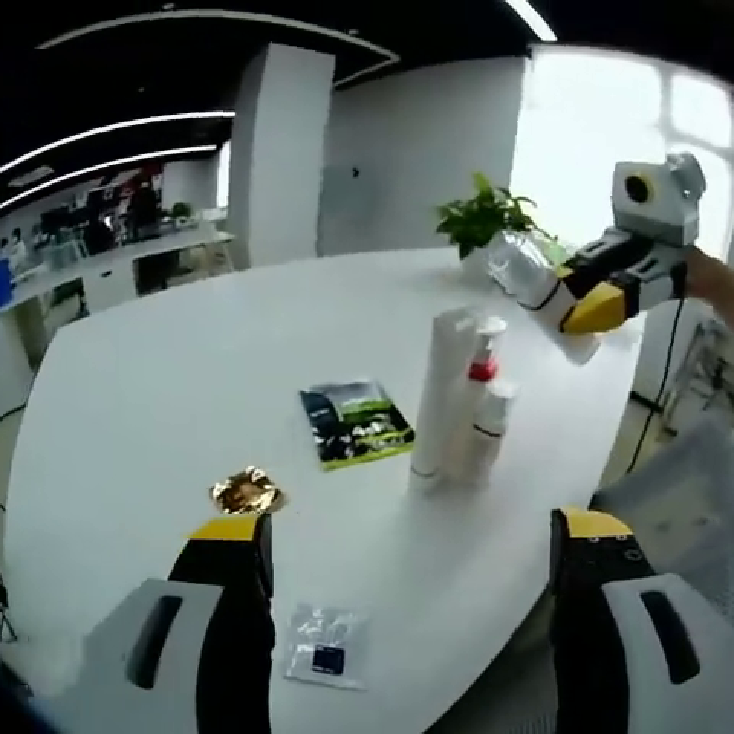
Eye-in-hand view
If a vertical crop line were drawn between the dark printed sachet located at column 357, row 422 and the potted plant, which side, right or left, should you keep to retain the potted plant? right
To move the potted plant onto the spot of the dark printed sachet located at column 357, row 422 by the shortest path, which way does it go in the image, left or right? left
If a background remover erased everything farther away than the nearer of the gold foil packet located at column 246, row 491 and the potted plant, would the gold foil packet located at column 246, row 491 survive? yes
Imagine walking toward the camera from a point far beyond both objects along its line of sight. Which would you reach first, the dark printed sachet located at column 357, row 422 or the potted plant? the potted plant
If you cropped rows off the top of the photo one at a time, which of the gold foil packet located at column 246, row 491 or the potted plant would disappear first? the potted plant
